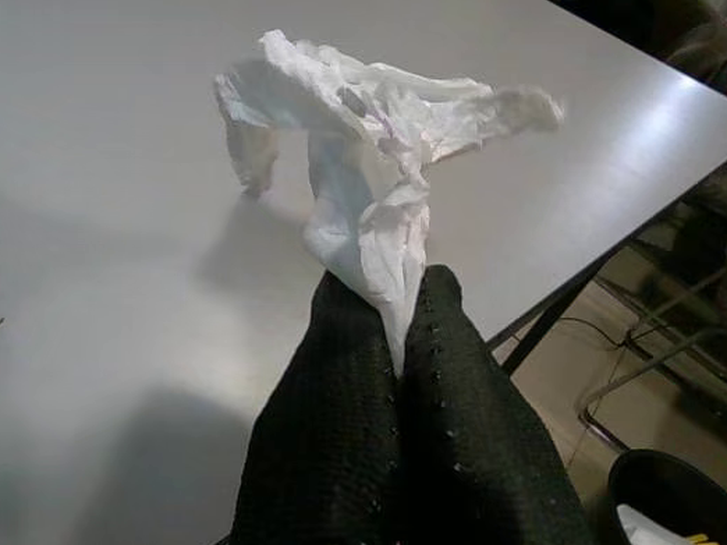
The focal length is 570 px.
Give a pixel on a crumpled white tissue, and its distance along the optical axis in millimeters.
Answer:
[364,162], 87 millimeters

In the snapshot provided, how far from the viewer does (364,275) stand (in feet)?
0.262

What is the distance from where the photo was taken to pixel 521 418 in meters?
0.062

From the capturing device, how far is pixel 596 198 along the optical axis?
285mm

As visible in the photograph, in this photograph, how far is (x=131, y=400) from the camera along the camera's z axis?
0.388 ft

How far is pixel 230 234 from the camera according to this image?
166 mm

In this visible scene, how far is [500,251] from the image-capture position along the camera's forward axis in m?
0.218

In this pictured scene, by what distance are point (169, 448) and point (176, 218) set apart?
0.238 feet

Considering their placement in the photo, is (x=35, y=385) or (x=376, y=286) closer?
(x=376, y=286)

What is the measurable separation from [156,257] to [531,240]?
149mm

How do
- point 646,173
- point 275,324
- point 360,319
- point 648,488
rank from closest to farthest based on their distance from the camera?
point 360,319 < point 275,324 < point 646,173 < point 648,488

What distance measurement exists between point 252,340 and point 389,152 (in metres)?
0.073

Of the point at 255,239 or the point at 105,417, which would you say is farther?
the point at 255,239

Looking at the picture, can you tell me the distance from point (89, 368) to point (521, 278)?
5.86 inches

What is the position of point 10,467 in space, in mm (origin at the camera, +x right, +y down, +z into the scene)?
(-65, 36, 102)

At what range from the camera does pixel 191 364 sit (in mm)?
130

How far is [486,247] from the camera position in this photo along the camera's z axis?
216mm

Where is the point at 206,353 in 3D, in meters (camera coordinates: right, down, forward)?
(-0.037, 0.019, 0.134)
